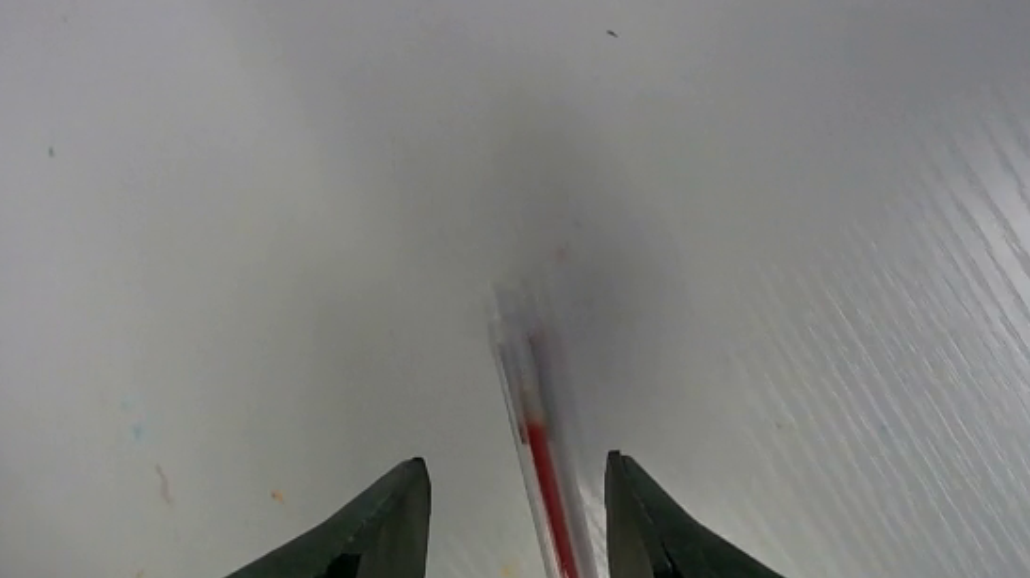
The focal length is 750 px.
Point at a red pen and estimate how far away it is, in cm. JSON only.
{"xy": [524, 345], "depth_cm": 17.6}
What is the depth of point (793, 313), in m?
0.155
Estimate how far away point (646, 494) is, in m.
0.117
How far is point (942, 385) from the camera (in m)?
0.149
